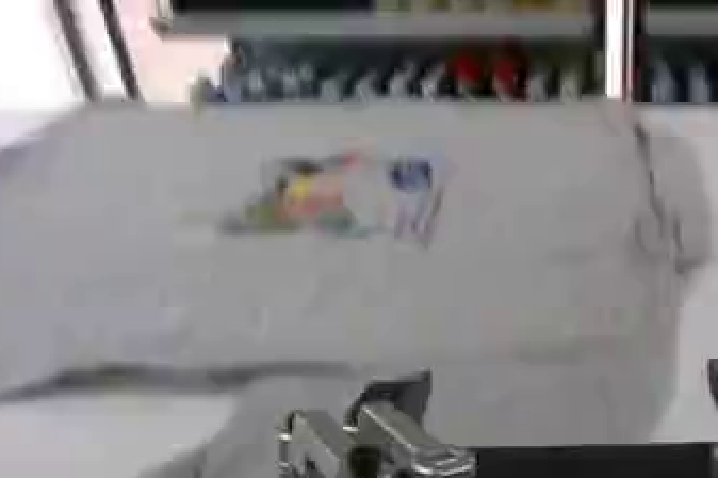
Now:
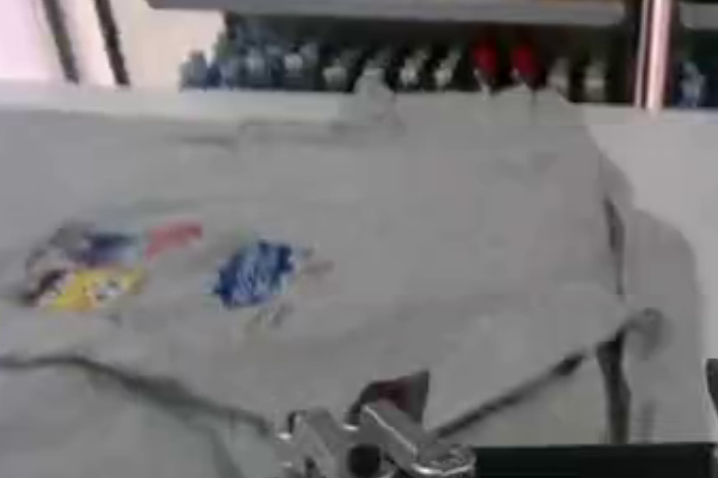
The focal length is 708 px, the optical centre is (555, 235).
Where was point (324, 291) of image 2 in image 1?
[280, 258]
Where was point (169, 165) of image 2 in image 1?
[166, 170]
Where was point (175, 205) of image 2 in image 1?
[169, 201]
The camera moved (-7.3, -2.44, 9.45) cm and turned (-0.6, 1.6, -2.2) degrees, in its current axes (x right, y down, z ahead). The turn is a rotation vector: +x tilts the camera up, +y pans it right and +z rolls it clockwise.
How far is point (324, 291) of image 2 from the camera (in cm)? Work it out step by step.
Match in image 1: (280, 258)
Lens distortion: small
With the camera's turn undone = (280, 258) rotated by (0.6, -1.6, 2.2) degrees = (257, 240)
Disparity in x = 257 - 324 = -67 px
Pixels from centre = 257 - 555 = -298 px
Depth = (focal length · move right - pixels from centre · move ahead) / disparity = (708 · (-7.3) - (-298) · 9.45) / (-67) = (-5168.4 - (-2816.1)) / (-67) = -2352.3 / (-67) = 35.1 cm
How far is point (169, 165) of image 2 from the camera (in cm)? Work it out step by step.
Match in image 1: (166, 170)
Lens distortion: small
With the camera's turn undone = (166, 170) rotated by (0.6, -1.6, 2.2) degrees = (142, 146)
Disparity in x = 142 - 169 = -27 px
Pixels from centre = 142 - 555 = -413 px
Depth = (focal length · move right - pixels from centre · move ahead) / disparity = (708 · (-7.3) - (-413) · 9.45) / (-27) = (-5168.4 - (-3902.85)) / (-27) = -1265.55 / (-27) = 46.9 cm
